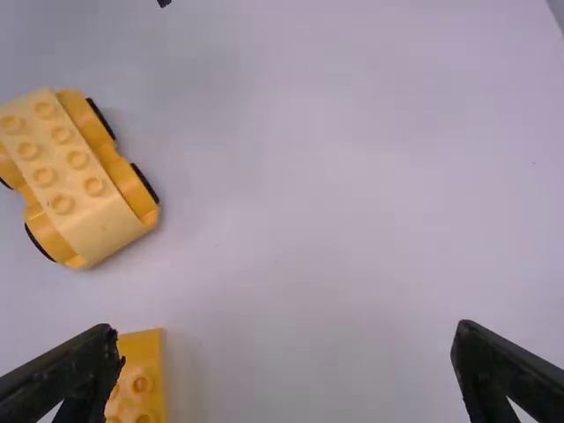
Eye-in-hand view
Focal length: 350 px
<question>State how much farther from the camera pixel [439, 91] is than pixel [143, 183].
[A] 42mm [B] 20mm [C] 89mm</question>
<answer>C</answer>
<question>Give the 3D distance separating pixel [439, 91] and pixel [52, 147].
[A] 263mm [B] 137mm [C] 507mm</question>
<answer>A</answer>
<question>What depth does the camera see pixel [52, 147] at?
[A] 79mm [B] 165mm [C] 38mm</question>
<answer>B</answer>
